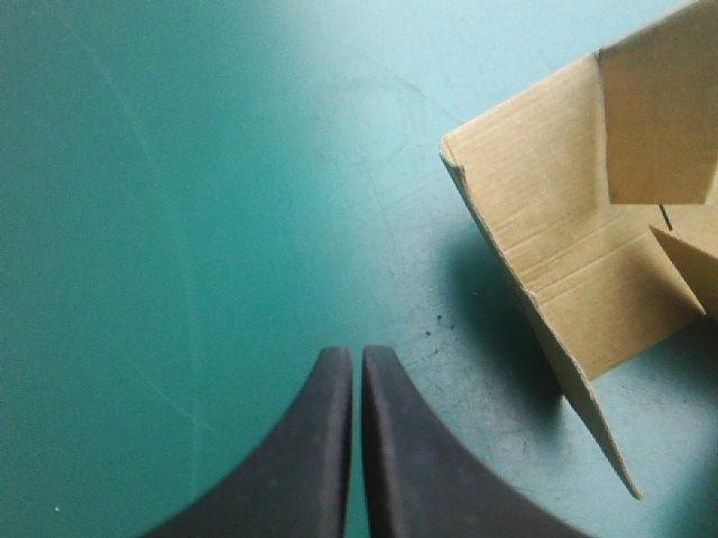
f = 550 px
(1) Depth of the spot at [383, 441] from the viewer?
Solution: Approximately 3.2 in
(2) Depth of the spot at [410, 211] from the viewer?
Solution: Approximately 15.9 in
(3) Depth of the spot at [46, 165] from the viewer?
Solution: Approximately 18.1 in
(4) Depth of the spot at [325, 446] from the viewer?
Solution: Approximately 3.1 in
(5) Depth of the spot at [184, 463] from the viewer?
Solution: Approximately 14.4 in
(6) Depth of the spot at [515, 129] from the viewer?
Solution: Approximately 12.3 in
